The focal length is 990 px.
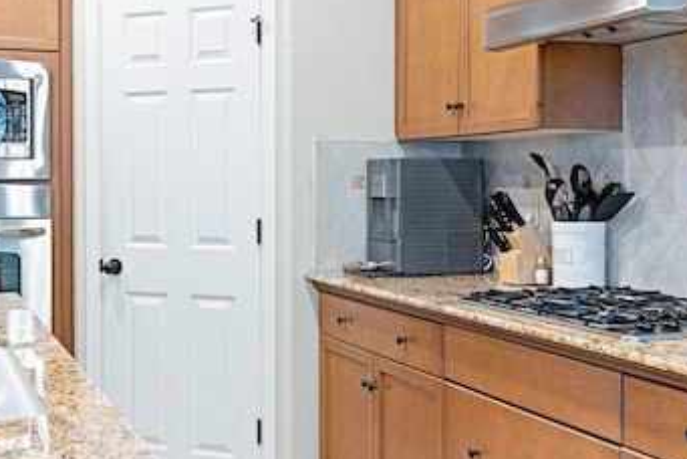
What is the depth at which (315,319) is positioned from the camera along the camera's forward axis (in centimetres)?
364

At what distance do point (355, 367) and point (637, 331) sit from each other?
1.37m

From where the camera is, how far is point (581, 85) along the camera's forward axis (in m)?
2.94

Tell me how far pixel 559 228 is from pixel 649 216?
0.86 feet

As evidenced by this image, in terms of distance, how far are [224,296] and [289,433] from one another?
0.55 metres

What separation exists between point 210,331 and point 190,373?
0.59 feet

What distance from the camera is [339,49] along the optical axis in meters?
3.65

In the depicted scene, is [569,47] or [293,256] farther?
[293,256]

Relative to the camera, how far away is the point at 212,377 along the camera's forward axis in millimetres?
3717

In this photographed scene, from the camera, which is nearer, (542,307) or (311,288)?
(542,307)

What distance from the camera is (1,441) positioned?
1.23 metres

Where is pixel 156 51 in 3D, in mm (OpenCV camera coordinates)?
(-710, -675, 3709)

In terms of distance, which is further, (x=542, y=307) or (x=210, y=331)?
(x=210, y=331)

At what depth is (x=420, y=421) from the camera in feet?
9.54

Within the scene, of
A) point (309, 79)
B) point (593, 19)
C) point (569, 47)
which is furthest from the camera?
point (309, 79)

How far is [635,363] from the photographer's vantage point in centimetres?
199

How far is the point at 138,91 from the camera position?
3.73 m

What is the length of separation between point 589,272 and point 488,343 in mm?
600

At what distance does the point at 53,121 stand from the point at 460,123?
1.66 metres

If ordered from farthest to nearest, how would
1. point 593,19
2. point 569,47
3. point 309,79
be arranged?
point 309,79, point 569,47, point 593,19

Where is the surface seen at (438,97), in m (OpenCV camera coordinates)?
(0.32, -0.45, 3.41)

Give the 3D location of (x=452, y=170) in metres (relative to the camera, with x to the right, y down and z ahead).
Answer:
(0.38, -0.21, 3.51)

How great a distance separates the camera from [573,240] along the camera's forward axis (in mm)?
2981
